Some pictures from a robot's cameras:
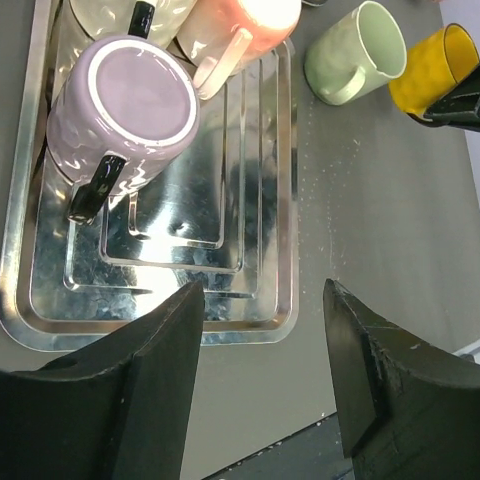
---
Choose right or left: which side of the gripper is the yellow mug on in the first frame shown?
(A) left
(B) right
B
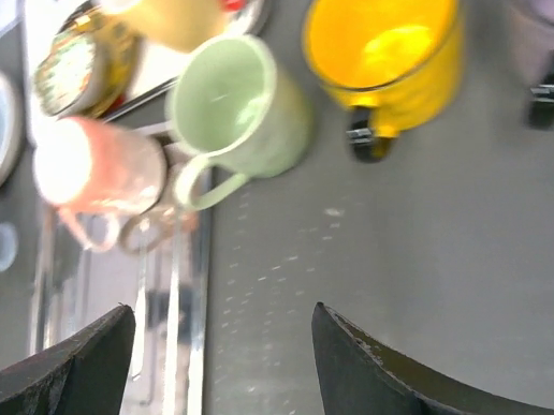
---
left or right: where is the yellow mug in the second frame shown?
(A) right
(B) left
A
